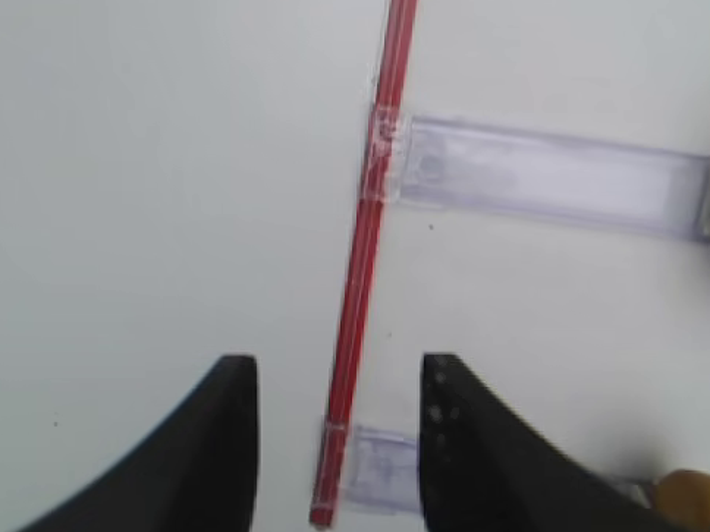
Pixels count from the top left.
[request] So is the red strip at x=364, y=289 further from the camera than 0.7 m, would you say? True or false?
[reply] false
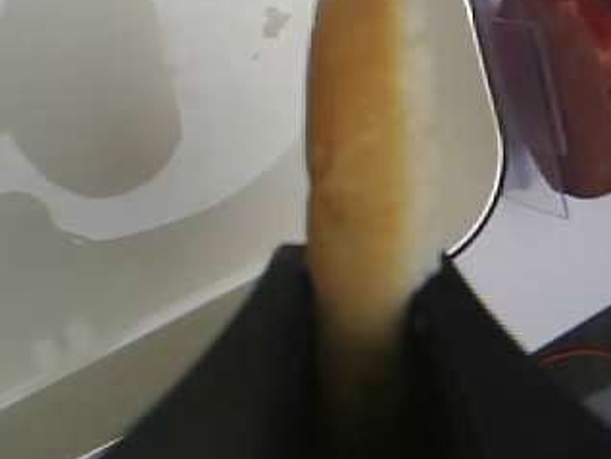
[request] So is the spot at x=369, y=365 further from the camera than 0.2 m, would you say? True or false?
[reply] false
